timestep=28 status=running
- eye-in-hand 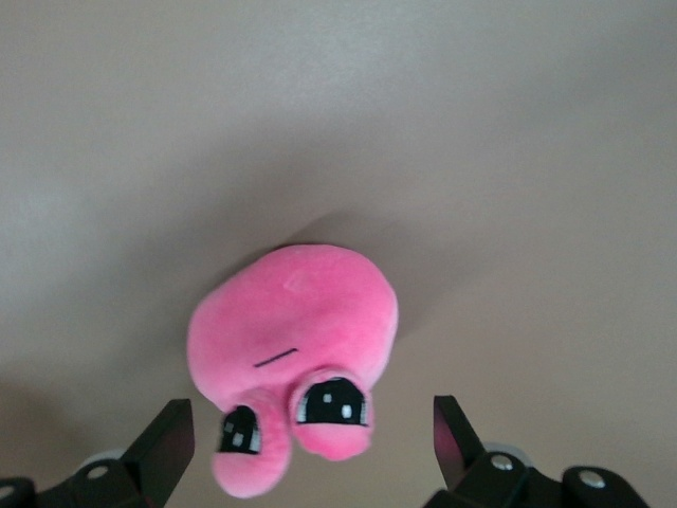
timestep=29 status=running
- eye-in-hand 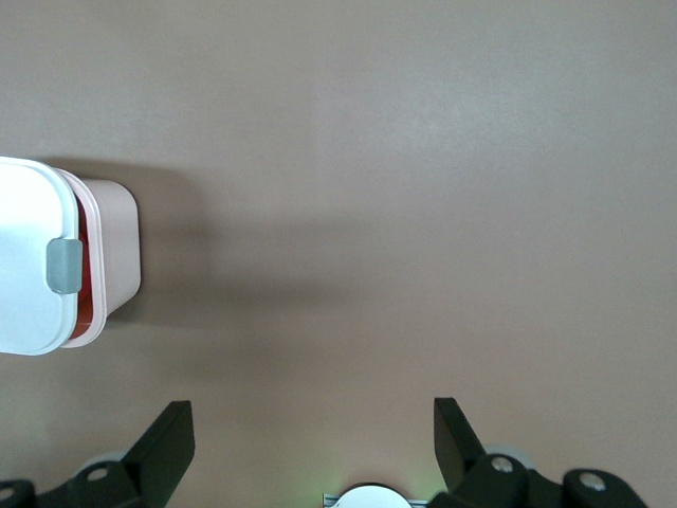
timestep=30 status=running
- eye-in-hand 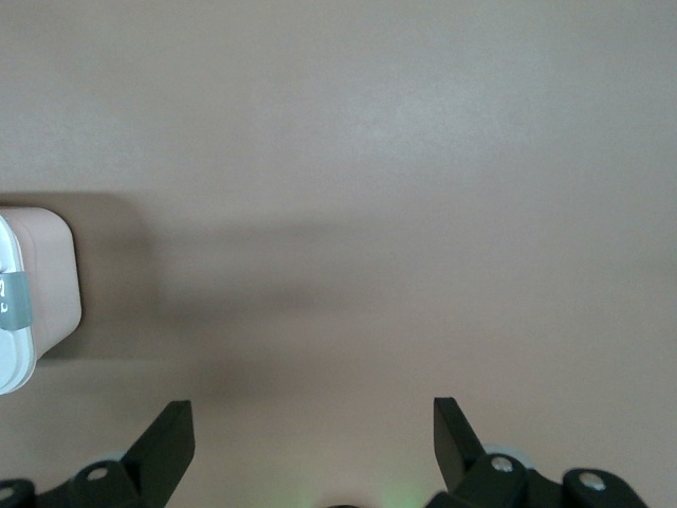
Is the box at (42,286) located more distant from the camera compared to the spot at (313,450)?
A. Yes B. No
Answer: B
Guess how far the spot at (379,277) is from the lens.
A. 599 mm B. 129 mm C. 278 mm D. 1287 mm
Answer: A
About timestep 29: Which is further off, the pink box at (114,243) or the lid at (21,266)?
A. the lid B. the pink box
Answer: B
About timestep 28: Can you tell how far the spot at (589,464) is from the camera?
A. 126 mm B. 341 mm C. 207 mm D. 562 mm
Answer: D
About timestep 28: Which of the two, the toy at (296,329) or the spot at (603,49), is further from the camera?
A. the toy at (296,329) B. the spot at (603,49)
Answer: B
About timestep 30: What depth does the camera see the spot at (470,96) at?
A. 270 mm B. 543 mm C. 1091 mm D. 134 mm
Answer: B
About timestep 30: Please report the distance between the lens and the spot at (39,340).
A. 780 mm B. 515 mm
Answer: B
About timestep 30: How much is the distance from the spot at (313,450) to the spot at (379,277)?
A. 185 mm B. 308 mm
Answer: B
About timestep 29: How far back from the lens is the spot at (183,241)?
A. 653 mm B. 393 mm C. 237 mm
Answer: A
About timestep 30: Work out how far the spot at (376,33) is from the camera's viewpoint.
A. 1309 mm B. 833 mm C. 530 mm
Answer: C
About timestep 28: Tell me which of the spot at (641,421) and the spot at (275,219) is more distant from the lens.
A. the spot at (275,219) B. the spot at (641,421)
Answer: B
